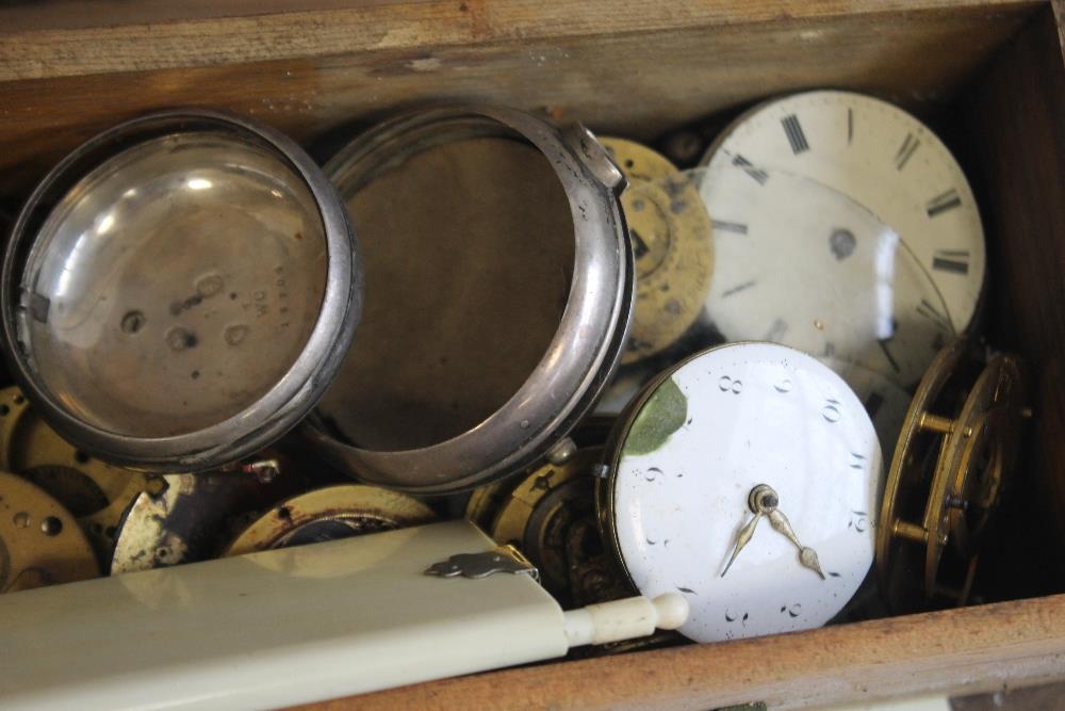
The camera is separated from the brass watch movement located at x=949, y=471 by 216 mm.
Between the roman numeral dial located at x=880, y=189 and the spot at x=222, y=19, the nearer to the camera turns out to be the spot at x=222, y=19.
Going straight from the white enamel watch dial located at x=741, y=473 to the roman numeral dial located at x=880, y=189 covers 60 mm.
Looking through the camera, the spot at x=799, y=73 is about 245 mm away.
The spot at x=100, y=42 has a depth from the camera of 215 mm.
